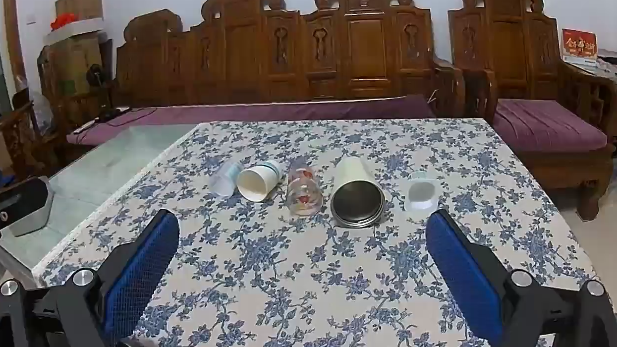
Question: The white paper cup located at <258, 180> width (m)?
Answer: 0.061

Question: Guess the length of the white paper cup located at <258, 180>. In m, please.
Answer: 0.096

